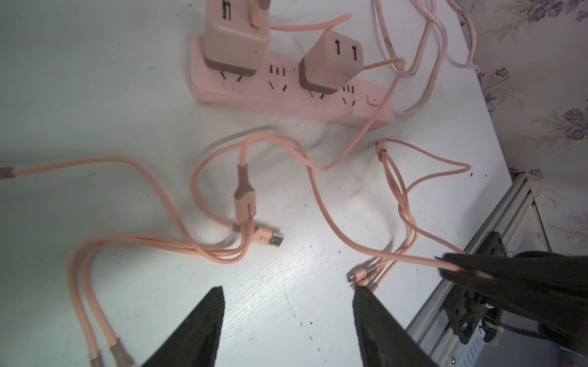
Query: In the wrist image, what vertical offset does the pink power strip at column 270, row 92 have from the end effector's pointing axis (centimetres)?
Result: Up by 7.1cm.
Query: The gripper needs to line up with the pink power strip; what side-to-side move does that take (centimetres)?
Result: Left by 1.8cm.
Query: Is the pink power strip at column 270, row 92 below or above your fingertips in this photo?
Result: Above.
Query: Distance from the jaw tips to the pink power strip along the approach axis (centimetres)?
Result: Approx. 13.7cm.
